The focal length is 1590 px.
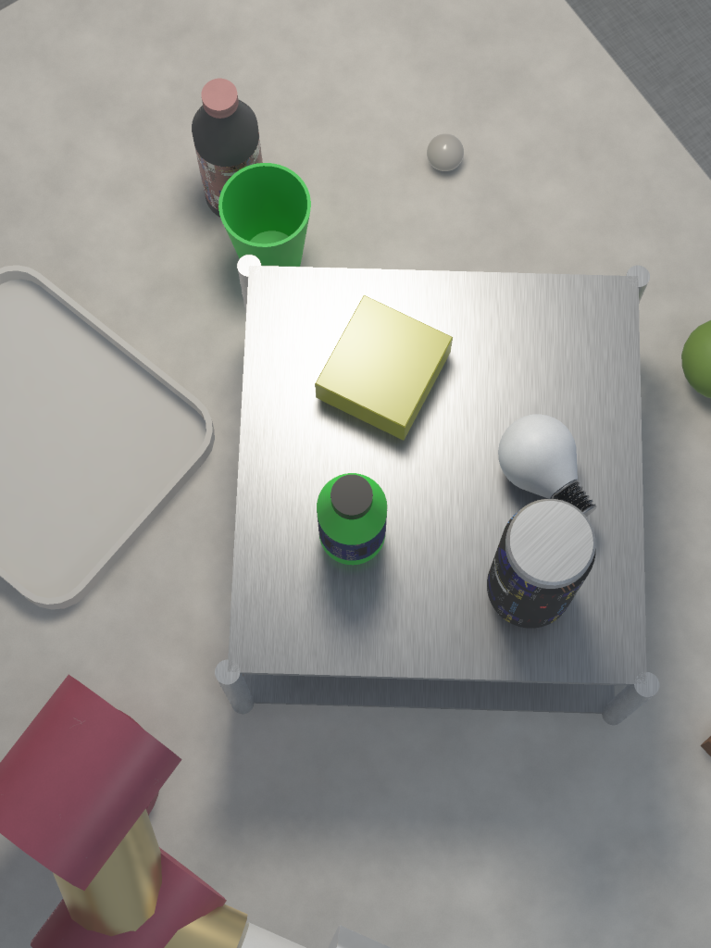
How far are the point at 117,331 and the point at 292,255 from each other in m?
0.181

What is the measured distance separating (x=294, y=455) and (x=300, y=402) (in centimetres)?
4.5

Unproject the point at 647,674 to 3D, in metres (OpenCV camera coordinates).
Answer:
(0.220, 0.151, 1.196)

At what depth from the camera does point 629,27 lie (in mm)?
2555

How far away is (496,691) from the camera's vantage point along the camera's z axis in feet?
4.430

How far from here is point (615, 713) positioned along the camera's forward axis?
1299 mm

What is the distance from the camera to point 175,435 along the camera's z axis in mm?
1420

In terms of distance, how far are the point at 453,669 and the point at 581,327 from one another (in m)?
0.297

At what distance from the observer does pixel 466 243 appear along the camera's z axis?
4.840 ft

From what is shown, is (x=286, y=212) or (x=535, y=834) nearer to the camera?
(x=535, y=834)

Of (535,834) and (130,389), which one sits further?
(130,389)

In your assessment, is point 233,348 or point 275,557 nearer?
point 275,557

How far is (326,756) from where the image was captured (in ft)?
4.407

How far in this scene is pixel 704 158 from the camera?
8.166 feet

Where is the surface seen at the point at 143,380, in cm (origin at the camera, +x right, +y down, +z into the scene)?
(-19.1, -8.4, 143.5)

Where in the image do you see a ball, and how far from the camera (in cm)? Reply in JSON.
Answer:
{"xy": [444, 152], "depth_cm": 146.5}

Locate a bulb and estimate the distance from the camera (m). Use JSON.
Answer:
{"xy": [543, 460], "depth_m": 1.184}

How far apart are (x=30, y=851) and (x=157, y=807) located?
0.426 metres

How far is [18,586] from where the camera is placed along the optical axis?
1.362 m
